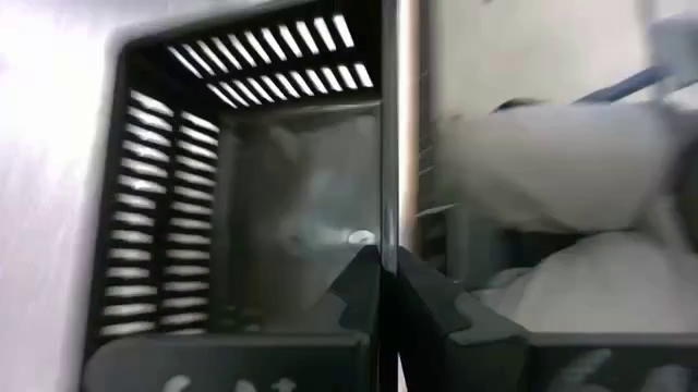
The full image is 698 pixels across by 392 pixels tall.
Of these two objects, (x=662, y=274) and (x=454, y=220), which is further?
(x=662, y=274)

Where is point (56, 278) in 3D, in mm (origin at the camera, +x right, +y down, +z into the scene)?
(-146, 39, 173)

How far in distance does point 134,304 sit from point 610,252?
59.1 cm

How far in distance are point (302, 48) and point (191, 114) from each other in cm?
7.7

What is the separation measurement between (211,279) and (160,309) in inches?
1.20

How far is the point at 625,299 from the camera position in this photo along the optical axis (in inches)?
18.85

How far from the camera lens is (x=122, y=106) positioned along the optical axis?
0.545 feet

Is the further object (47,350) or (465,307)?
(47,350)

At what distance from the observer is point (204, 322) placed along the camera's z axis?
19.2 centimetres

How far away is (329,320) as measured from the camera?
0.202 feet

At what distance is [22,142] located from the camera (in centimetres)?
17.9

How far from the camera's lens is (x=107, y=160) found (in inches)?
6.24

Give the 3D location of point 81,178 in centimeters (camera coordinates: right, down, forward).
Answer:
(-14.2, -1.1, 18.3)

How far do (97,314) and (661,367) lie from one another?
182mm

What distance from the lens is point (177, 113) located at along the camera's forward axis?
0.631ft

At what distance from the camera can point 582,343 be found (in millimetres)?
35

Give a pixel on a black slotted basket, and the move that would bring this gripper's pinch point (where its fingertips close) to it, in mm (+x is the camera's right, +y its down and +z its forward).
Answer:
(252, 196), offset (-68, -21, 94)
